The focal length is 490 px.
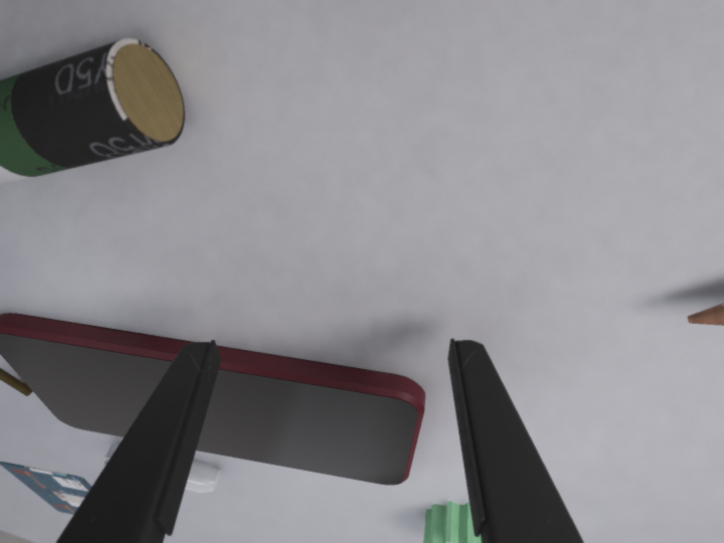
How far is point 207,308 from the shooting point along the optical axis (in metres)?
0.14

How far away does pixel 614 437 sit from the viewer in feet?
0.52

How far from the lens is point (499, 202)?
0.332 feet

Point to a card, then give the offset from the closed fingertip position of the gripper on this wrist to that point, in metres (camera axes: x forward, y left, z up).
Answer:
[52,486], offset (0.187, 0.186, -0.115)

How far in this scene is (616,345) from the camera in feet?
0.41

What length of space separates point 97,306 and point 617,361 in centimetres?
15.4

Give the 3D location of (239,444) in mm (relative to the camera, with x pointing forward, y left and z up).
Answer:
(192, 48, -68)

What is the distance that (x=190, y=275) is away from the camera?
0.444 feet

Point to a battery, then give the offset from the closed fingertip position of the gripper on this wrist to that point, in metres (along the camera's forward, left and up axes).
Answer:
(87,111), offset (-0.040, 0.038, 0.045)

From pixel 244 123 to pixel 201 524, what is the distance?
30.0 cm

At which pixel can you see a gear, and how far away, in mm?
(449, 524), 212 mm

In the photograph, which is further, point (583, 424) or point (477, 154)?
point (583, 424)

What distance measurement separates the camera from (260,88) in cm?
9.2

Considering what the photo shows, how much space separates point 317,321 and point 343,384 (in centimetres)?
2.3

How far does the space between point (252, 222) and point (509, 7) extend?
7.0 cm

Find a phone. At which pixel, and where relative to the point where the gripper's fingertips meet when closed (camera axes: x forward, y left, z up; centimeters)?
(243, 404), offset (4.7, 3.3, -2.6)

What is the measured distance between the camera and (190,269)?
0.438ft

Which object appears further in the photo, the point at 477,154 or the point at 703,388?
the point at 703,388

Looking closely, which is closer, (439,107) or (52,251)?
(439,107)

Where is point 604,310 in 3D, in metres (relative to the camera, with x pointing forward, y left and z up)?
(0.118, -0.058, -0.009)

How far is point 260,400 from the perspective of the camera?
6.42 inches
